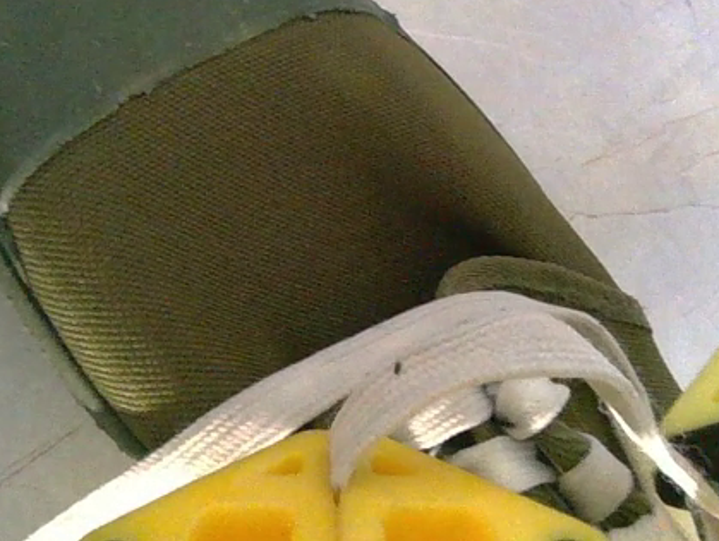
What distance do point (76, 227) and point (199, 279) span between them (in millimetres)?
20

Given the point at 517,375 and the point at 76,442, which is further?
the point at 76,442

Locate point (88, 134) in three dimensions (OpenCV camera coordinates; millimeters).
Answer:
(-41, -21, 100)

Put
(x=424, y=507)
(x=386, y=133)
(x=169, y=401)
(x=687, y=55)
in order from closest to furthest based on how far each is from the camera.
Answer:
1. (x=424, y=507)
2. (x=169, y=401)
3. (x=386, y=133)
4. (x=687, y=55)

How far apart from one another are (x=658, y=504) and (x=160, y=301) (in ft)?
0.264

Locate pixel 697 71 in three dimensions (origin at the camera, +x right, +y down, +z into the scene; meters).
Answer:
(0.129, -0.076, 0.254)

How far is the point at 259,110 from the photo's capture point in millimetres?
115

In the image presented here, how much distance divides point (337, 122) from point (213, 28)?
2.7cm

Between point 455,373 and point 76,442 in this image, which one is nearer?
point 455,373

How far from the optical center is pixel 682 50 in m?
0.252

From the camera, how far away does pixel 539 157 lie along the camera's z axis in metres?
0.204

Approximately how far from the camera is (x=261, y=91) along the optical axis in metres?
0.115

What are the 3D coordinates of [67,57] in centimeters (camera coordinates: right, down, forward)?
(-4.5, -3.3, 10.0)

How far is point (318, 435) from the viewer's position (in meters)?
0.090

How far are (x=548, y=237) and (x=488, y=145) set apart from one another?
0.076ft

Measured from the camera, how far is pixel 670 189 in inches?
9.20

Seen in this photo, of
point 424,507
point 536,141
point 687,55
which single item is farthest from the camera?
point 687,55

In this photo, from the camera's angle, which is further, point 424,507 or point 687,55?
point 687,55

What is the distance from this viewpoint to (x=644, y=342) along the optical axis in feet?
0.493

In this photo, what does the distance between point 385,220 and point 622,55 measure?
15.3cm

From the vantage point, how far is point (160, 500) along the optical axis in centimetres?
7.4

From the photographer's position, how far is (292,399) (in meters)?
0.098

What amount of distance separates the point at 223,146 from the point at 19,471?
0.233ft
